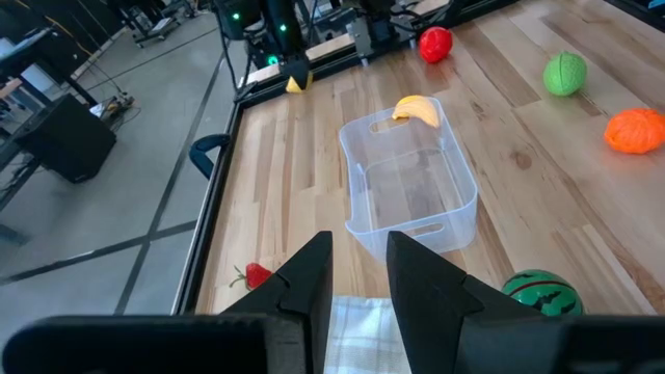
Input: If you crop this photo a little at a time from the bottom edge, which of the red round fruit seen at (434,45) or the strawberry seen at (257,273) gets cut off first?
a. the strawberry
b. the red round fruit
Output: a
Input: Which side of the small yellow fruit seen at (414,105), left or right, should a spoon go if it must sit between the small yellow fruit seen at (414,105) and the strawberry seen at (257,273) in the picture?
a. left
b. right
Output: a
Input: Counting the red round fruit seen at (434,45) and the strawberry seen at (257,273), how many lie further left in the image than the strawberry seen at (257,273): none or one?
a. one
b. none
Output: b
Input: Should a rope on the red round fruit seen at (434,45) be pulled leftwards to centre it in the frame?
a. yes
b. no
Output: a
